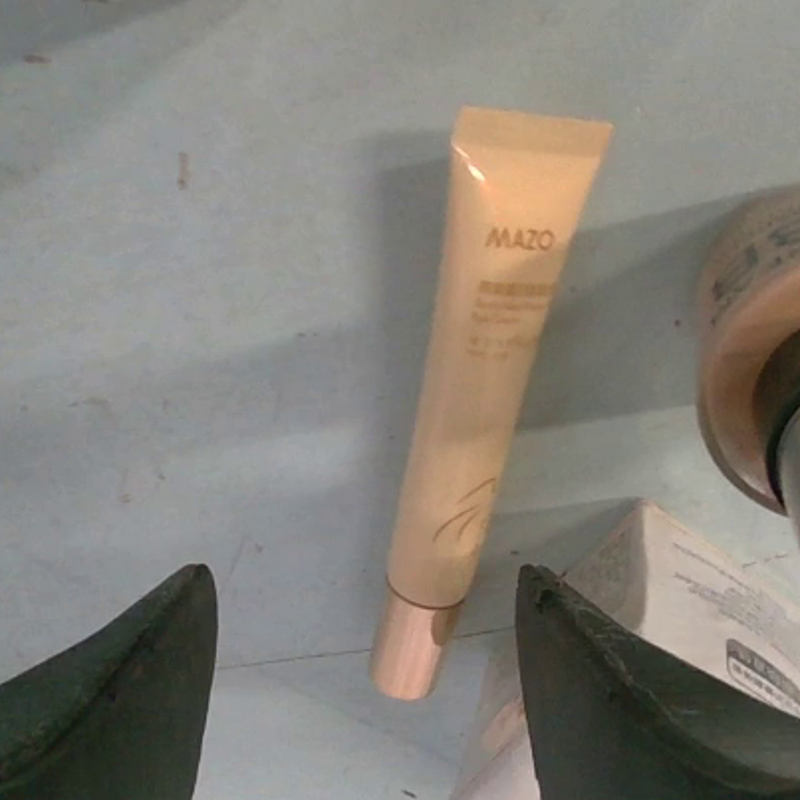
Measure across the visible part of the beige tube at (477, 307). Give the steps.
Physical size ≈ 11.6 cm
Edges: (375, 641), (537, 116)
Size in pixels = √((537 - 375)² + (641 - 116)²) = 549 px
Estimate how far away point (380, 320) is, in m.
0.17
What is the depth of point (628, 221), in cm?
15.1
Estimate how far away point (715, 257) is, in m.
0.14
